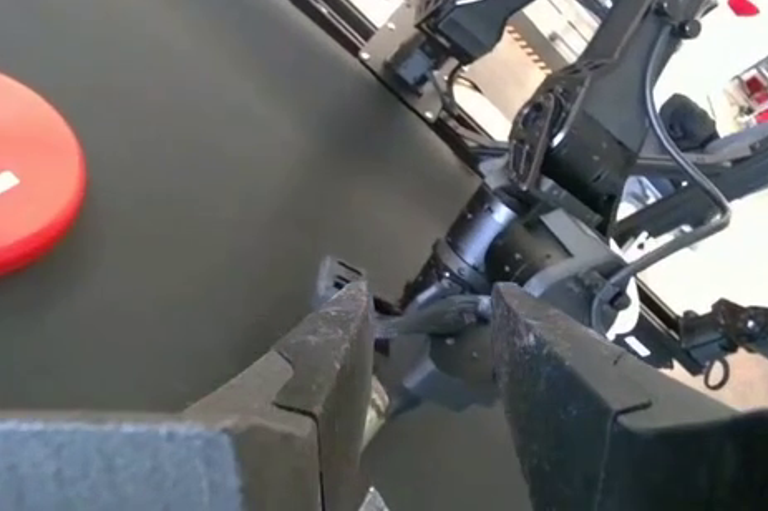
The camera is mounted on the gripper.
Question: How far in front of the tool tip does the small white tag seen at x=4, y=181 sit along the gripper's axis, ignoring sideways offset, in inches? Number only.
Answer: 8.4

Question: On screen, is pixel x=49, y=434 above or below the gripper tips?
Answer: below

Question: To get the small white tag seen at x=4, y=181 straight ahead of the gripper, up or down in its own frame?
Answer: down

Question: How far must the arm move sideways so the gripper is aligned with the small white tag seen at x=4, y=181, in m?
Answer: left by 0.244

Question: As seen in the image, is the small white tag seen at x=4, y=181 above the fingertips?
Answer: yes

